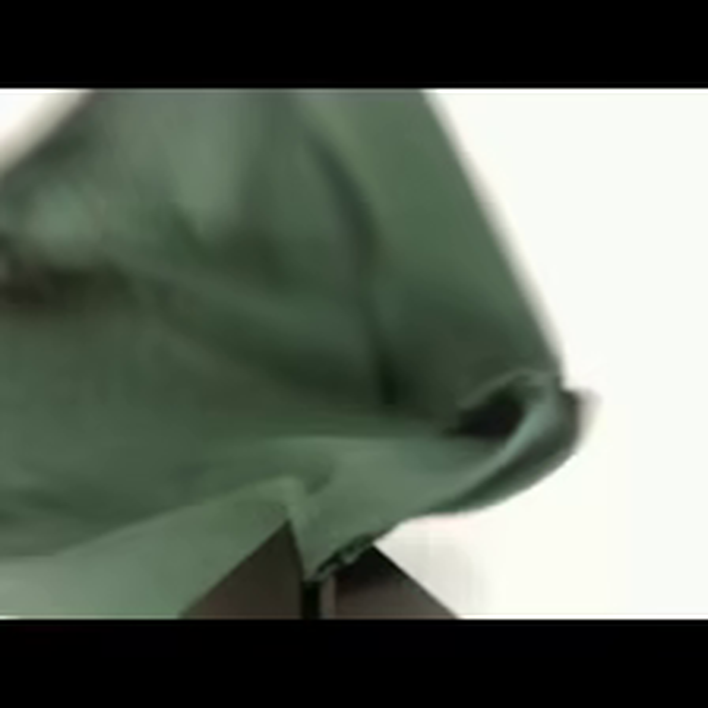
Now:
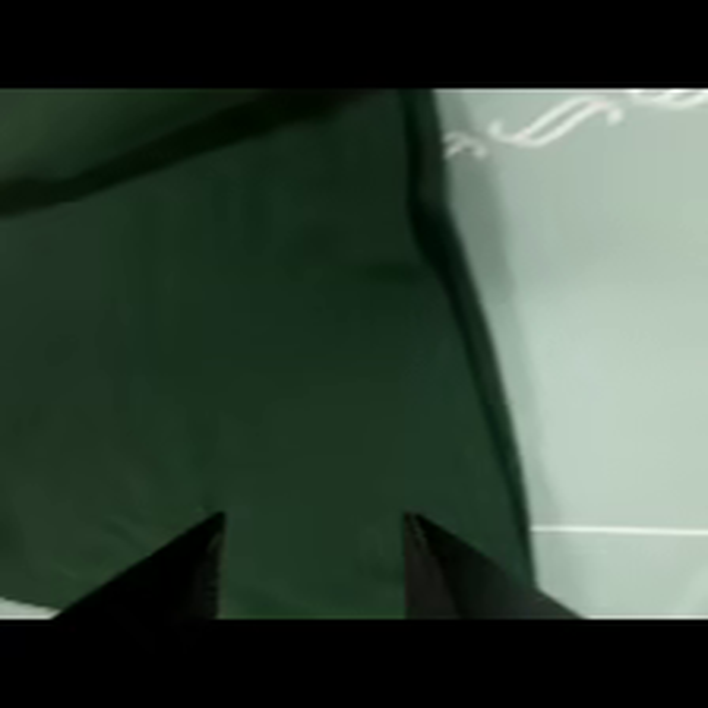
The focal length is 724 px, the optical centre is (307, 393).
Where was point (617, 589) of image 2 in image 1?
out of view
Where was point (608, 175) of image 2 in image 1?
out of view
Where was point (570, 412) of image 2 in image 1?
out of view
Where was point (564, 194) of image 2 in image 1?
out of view
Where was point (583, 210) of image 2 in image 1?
out of view
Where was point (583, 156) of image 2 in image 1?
out of view
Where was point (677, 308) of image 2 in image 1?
out of view
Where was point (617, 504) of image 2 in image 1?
out of view
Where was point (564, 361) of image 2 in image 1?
out of view
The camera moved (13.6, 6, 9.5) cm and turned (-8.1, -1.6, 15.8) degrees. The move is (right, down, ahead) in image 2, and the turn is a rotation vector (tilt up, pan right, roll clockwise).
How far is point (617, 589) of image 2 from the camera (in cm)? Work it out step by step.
In image 1: out of view, so can't triangulate
Depth by eye ≈ 23.4 cm
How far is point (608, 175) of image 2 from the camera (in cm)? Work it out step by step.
In image 1: out of view, so can't triangulate
Depth by eye ≈ 19.7 cm
